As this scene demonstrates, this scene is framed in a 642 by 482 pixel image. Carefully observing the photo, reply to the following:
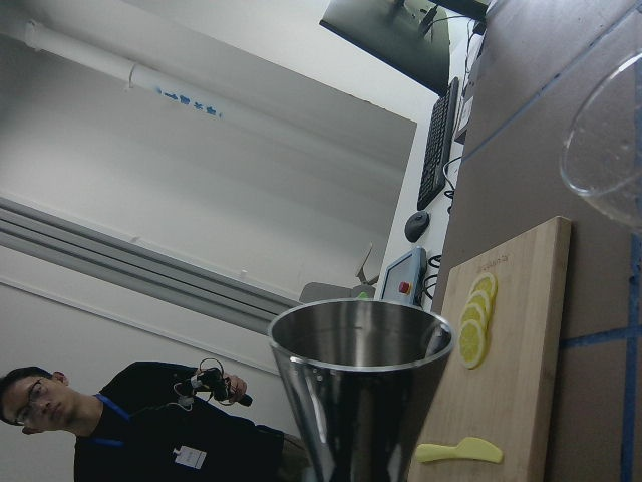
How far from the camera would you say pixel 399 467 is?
0.541 ft

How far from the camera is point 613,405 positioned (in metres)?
0.37

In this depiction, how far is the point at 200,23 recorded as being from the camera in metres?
2.34

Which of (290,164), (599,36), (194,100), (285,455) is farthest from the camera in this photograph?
(290,164)

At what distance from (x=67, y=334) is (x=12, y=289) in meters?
0.36

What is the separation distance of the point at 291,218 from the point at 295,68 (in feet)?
2.86

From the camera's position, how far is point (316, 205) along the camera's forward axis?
291.5 cm

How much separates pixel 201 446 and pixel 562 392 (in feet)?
4.56

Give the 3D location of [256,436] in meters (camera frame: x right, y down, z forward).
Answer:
(-0.224, 0.663, 1.606)

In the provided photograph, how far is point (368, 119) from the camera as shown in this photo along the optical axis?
98.85 inches

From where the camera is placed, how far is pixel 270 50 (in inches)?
93.98

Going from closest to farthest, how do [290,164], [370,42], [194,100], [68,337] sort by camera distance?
[370,42]
[68,337]
[194,100]
[290,164]

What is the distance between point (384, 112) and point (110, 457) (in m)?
1.95

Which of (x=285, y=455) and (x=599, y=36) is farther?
(x=285, y=455)

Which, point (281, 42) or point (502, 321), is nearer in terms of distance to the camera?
point (502, 321)

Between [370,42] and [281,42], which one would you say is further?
[281,42]

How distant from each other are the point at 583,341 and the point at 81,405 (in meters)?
1.64

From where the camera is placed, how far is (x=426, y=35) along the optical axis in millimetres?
1137

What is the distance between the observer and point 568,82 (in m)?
0.61

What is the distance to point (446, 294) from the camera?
2.306ft

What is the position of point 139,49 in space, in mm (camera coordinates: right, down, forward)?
(-989, -1057, 2539)

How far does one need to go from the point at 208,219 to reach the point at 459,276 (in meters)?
2.22

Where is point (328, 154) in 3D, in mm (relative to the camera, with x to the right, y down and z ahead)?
(40, -515, 2685)
